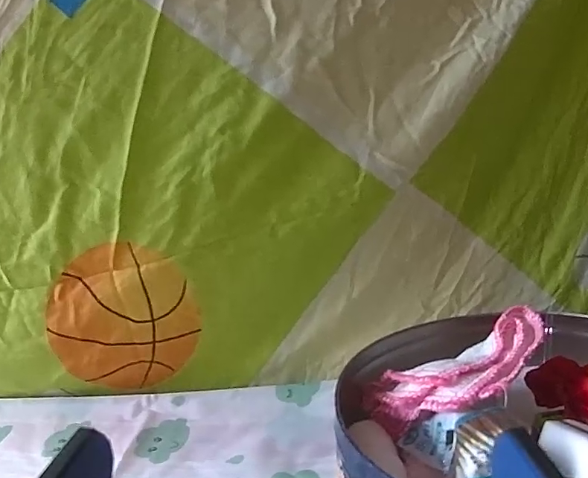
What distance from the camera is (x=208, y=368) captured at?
1.333 ft

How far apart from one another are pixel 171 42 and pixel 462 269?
321 millimetres

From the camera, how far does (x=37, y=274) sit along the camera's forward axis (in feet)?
1.173

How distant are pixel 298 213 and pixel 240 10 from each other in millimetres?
173

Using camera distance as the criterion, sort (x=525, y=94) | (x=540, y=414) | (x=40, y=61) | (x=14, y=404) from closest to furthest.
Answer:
(x=540, y=414) → (x=40, y=61) → (x=525, y=94) → (x=14, y=404)

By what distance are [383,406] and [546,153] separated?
28.7 cm

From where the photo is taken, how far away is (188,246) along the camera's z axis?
14.22 inches

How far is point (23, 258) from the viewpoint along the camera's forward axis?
35.4 cm

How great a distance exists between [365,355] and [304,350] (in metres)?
0.106

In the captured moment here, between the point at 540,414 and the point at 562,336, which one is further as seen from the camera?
the point at 562,336

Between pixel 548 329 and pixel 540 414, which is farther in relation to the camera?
pixel 548 329

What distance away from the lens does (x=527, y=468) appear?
0.082 m

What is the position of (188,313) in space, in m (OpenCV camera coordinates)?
(-0.091, 0.063, 0.381)

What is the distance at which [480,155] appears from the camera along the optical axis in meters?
0.374

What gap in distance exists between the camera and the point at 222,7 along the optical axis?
331 mm

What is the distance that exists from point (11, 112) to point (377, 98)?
31.2 cm

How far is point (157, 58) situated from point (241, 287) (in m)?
0.203

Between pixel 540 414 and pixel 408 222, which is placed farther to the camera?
pixel 408 222

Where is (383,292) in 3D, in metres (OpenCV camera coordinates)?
(0.080, 0.047, 0.400)

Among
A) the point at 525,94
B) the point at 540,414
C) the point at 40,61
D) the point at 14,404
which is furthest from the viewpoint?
the point at 14,404

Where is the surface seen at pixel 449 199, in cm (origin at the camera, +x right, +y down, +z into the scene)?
(13.6, -3.7, 38.3)

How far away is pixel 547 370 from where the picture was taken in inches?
10.73

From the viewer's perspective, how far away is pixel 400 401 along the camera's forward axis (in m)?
0.245
